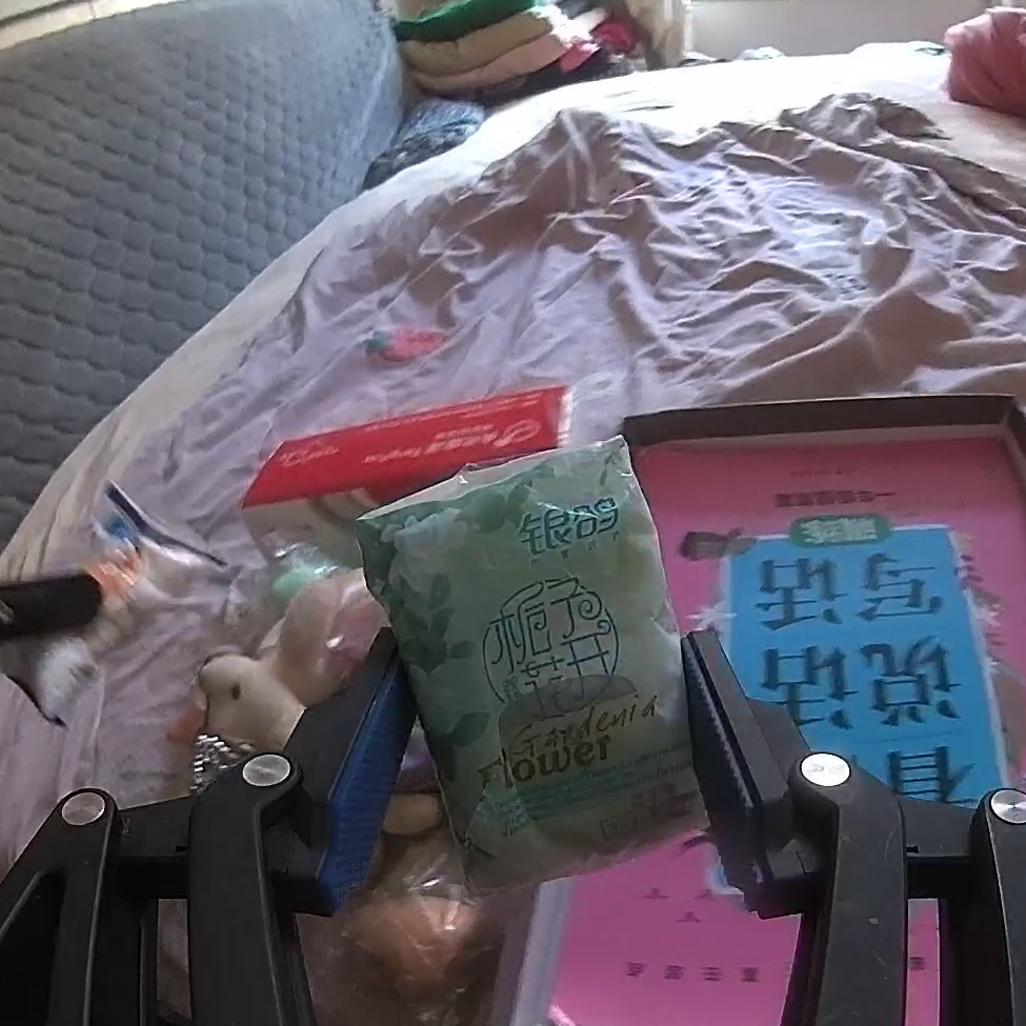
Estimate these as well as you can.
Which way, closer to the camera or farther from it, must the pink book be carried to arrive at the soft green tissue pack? Closer.
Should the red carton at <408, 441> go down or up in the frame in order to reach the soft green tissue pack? Down.
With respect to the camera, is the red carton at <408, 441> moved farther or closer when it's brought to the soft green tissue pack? Closer.
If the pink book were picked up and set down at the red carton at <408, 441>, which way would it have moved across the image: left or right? Left.
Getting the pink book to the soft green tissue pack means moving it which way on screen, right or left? Left.
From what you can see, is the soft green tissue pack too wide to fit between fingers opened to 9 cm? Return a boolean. False
